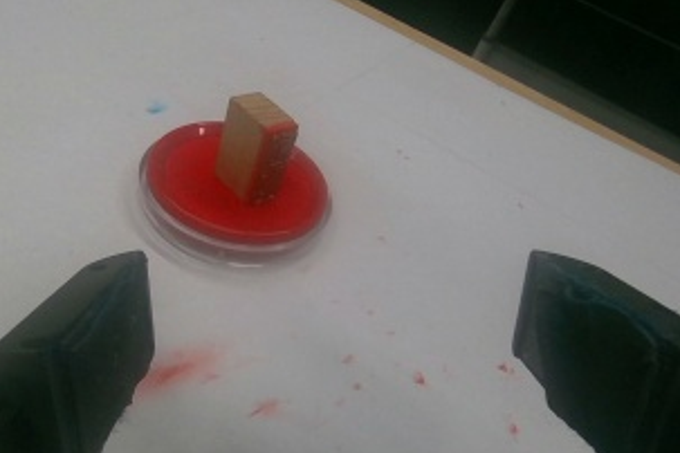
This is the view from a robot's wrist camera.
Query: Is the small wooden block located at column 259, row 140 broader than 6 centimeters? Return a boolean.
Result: false
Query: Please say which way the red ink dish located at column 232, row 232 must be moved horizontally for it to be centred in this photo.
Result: right
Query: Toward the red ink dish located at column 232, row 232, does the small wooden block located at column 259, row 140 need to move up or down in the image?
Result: down
